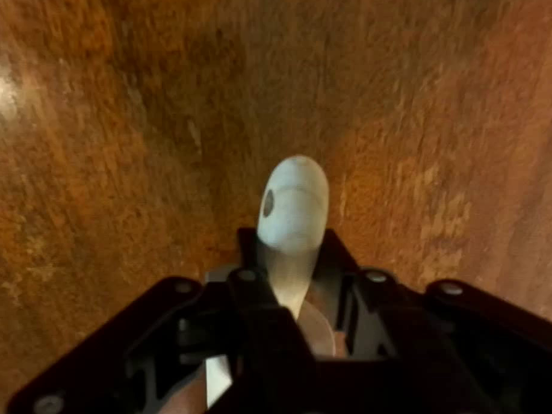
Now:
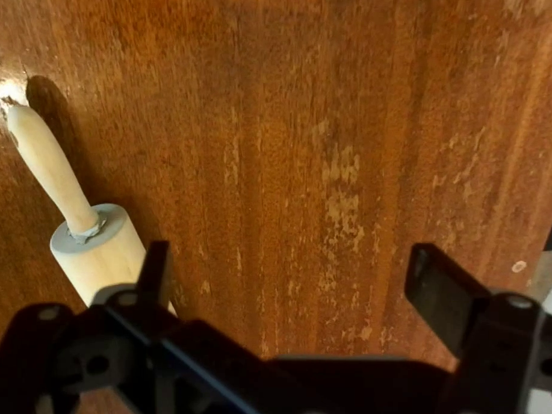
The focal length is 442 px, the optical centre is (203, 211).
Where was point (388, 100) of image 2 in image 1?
[522, 129]
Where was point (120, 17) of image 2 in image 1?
[139, 53]
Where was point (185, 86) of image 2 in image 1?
[242, 146]
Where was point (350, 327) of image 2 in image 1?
hidden
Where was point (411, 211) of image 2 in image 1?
[521, 257]
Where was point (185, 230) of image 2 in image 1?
hidden
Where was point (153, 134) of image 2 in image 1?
[194, 216]
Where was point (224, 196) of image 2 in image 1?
hidden
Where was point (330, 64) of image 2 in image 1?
[453, 90]
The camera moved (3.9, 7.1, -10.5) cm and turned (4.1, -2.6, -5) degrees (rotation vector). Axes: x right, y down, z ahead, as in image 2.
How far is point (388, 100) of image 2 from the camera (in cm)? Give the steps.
Match in image 1: (522, 129)
Lens distortion: small
With the camera's turn undone = (522, 129) rotated by (-4.1, 2.6, 5) degrees = (555, 189)
Shift in x = 555 - 388 = 167 px
Pixels from centre = 555 - 203 = 352 px
Depth = (focal length * move right - pixels from centre * move ahead) / shift = (442 * 3.9 - 352 * (-10.5)) / 167 = (1723.8 - (-3696)) / 167 = 5419.8 / 167 = 32.5 cm
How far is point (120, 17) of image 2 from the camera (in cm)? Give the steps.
Match in image 1: (139, 53)
Lens distortion: small
With the camera's turn undone = (139, 53) rotated by (-4.1, 2.6, 5) degrees = (173, 85)
Shift in y = 85 - 17 = 68 px
Pixels from centre = 85 - 211 = -126 px
Depth = (focal length * move down - pixels from centre * move ahead) / shift = (442 * 7.1 - (-126) * (-10.5)) / 68 = (3138.2 - 1323) / 68 = 1815.2 / 68 = 26.7 cm
